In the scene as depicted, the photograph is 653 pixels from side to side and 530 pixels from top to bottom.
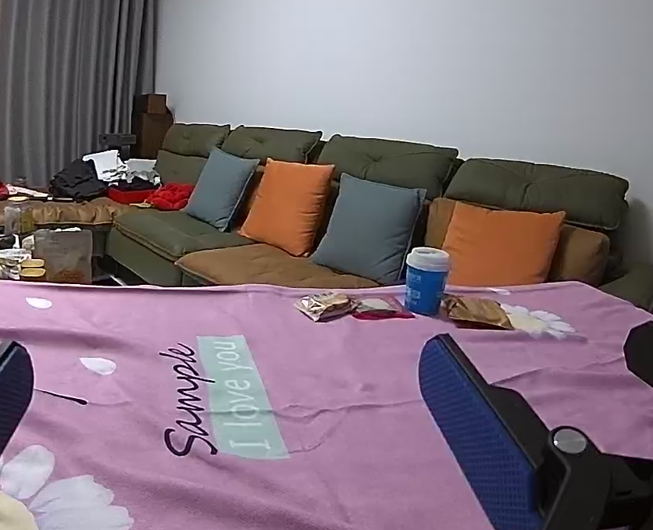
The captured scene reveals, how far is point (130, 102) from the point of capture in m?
3.674

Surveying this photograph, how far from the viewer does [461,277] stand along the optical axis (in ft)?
5.046

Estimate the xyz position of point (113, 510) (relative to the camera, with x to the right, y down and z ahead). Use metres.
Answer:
(-0.116, 0.151, 0.239)

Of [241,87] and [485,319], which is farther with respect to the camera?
[241,87]

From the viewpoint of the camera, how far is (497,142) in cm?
190.2

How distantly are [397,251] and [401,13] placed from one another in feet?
3.984

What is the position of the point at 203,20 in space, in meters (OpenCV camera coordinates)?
(-0.873, -1.838, 3.191)

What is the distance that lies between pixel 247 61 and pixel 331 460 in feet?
9.869

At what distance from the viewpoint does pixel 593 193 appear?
151.0 cm

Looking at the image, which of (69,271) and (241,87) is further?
(241,87)

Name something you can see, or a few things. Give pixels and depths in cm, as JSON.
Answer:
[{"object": "blue paper cup", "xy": [425, 279], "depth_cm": 63.2}, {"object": "cluttered coffee table", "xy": [11, 256], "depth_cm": 115.7}, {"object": "green sofa", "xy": [393, 159], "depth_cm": 203.6}, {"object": "pink flowered cloth", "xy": [222, 482], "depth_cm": 28.7}, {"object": "red packet", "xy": [380, 308], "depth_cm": 63.4}, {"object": "brown wrapper", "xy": [477, 311], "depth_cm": 62.4}]

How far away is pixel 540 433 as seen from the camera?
3.18 inches

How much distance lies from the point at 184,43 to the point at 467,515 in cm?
381.6

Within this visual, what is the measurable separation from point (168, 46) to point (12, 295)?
12.023 feet

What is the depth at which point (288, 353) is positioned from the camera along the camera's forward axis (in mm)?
490

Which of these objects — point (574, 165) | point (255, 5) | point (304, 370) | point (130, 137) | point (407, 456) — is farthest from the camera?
point (130, 137)

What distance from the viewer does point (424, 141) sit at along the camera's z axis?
84.66 inches

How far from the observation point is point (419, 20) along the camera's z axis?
2.054m
